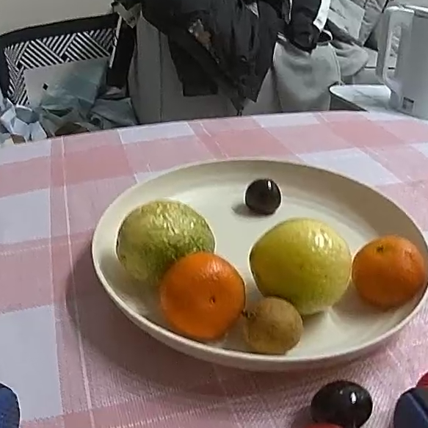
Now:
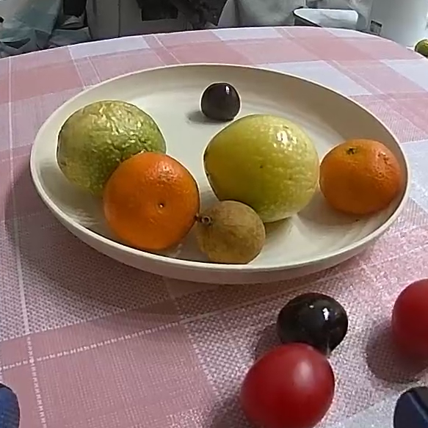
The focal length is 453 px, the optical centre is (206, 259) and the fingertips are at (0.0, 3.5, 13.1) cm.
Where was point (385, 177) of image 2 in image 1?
[410, 272]
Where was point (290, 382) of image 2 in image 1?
out of view
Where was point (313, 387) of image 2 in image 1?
out of view
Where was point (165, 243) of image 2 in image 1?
[214, 333]
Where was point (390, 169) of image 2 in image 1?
[415, 264]
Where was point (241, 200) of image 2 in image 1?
[282, 297]
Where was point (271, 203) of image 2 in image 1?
[309, 299]
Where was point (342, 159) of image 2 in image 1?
[372, 256]
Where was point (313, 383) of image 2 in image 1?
out of view
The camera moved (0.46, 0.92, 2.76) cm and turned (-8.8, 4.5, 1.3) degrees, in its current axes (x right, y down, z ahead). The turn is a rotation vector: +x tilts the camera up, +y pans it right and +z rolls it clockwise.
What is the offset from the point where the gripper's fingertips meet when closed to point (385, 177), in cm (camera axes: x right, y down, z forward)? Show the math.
In image 1: (410, 272)
Lens distortion: too large to triangulate
Depth by eye ≈ 20.6 cm
Right of the camera ≈ 8.8 cm
Down from the camera ≈ -4.0 cm
Offset = (right, down, depth) - fingertips = (8.8, -4.0, 20.6) - (0.0, 3.5, 13.1) = (8.8, -7.5, 7.5) cm
Between the fingers? no
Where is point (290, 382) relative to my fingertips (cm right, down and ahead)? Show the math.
In image 1: out of view, so can't triangulate
Depth by eye ≈ 12.9 cm
Right of the camera ≈ 2.5 cm
Down from the camera ≈ 3.7 cm
Offset = (right, down, depth) - fingertips = (2.5, 3.7, 12.9) - (0.0, 3.5, 13.1) = (2.5, 0.2, -0.2) cm
Between the fingers? maybe
